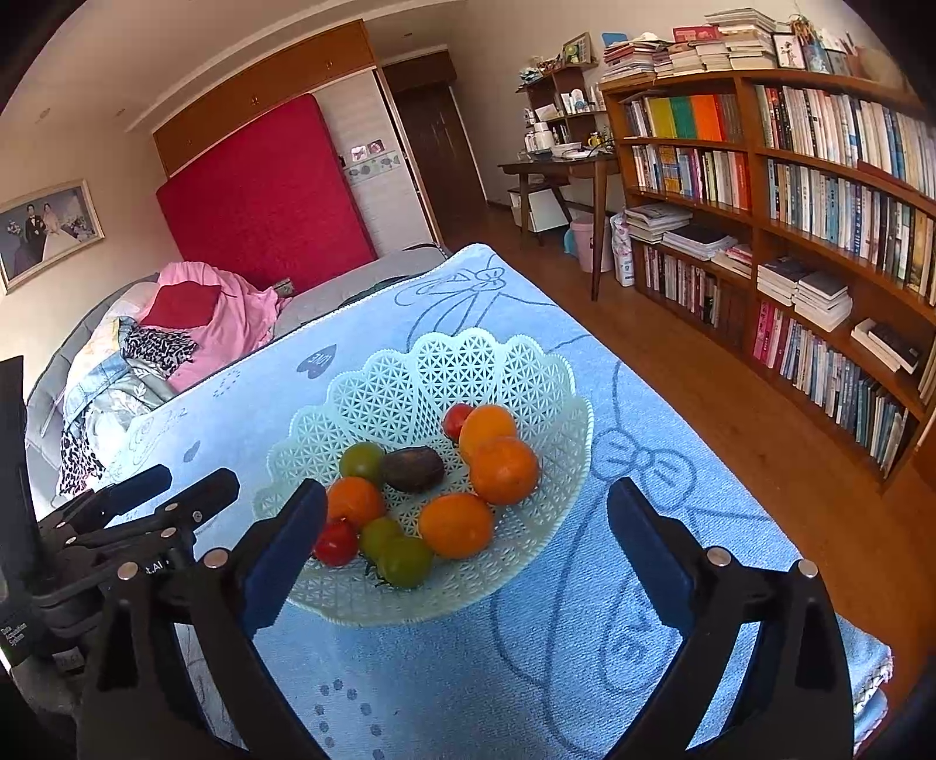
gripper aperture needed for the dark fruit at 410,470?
roughly 4.1 cm
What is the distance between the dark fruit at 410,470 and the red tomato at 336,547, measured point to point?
roughly 6.8 cm
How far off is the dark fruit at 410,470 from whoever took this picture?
roughly 22.0 cm
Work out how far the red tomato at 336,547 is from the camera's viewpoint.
roughly 18.1 cm
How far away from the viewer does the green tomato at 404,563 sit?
roughly 16.6 cm
